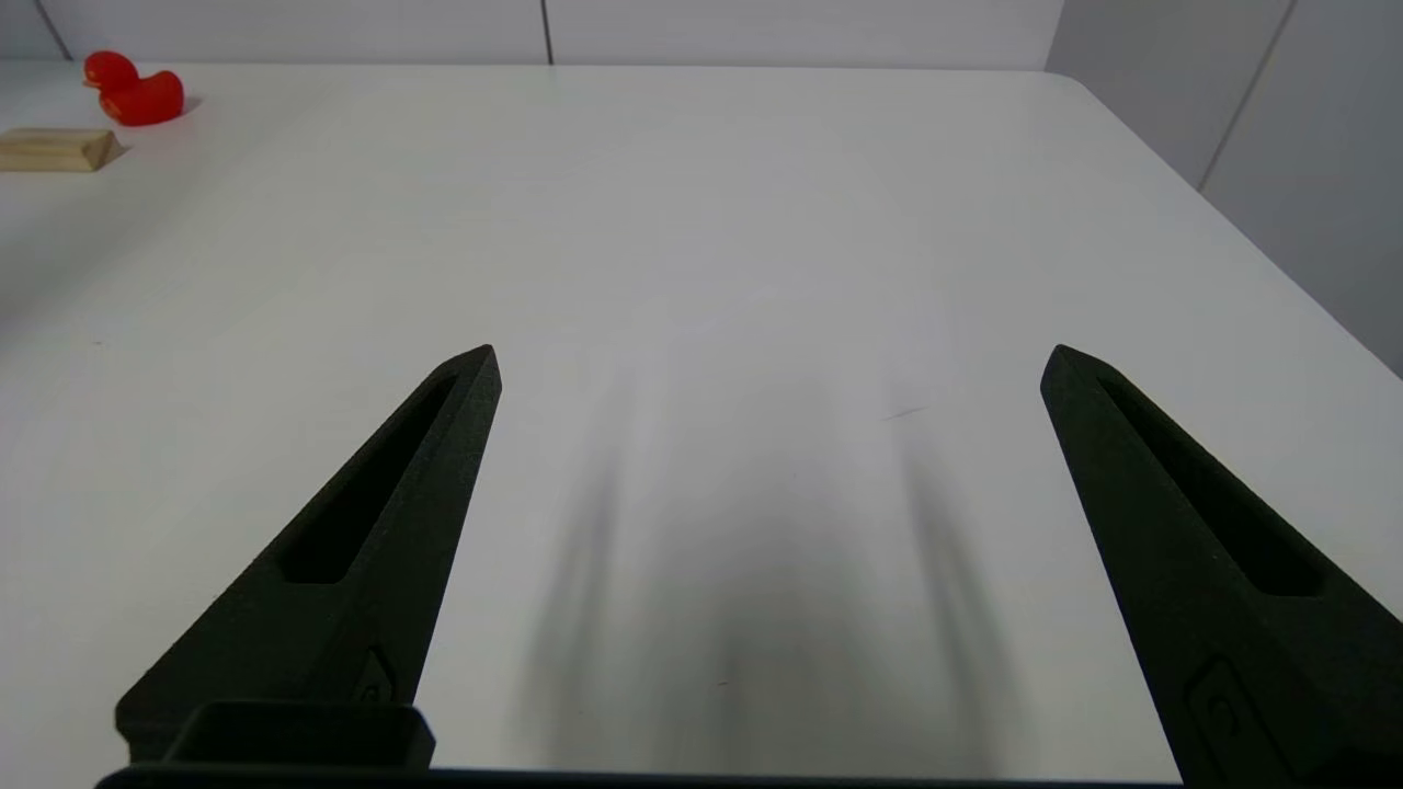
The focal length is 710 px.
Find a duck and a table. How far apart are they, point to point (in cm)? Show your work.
Duck: at (132, 91), depth ≈ 44.5 cm
Table: at (703, 218), depth ≈ 38.9 cm
Difference in the image plane ≈ 37.4 cm
Depth difference = 44.5 - 38.9 = 5.6 cm
Distance = √(difference in the image plane² + depth difference²) = √(37.4² + 5.6²) = 37.8 cm
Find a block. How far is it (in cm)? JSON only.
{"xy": [55, 148], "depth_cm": 40.7}
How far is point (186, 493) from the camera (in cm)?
25.2
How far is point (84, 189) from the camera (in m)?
0.40
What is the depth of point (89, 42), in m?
0.55
